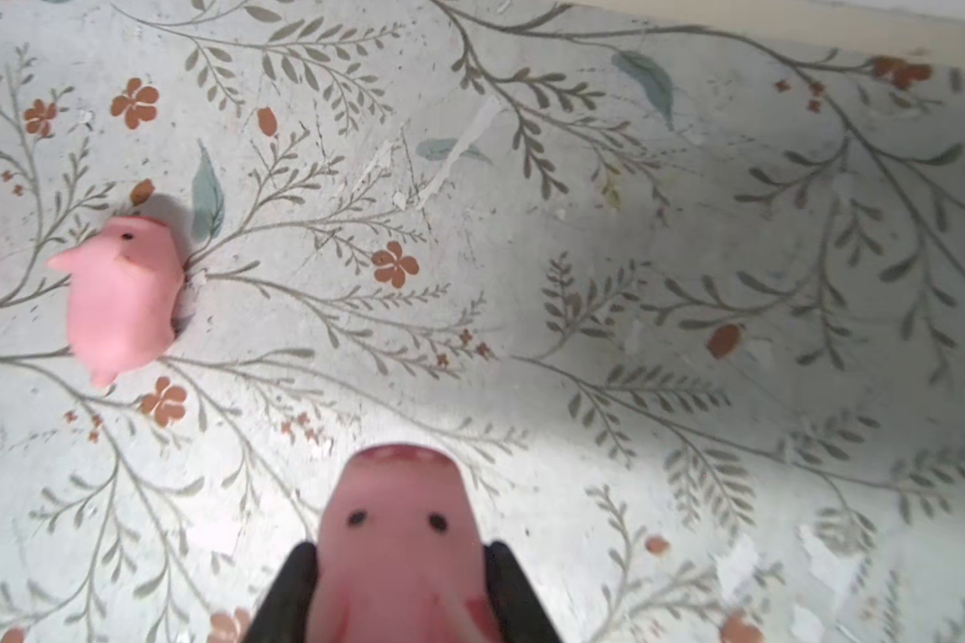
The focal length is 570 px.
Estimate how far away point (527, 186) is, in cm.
17.9
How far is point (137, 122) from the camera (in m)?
0.20
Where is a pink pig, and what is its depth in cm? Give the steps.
Position in the image: (127, 271)
Endpoints: (91, 238), (158, 356)
Span in the image = sqrt((158 - 91)^2 + (356 - 238)^2) = 136 px
True span ≈ 3.9 cm
Distance = focal length * true span / span in the image = 570 * 3.9 / 136 = 16.3 cm
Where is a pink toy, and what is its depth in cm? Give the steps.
Position in the image: (401, 631)
Endpoints: (310, 605), (489, 605)
Span in the image = 489 - 310 = 179 px
True span ≈ 2.4 cm
Distance = focal length * true span / span in the image = 570 * 2.4 / 179 = 7.6 cm
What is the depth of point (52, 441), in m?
0.19
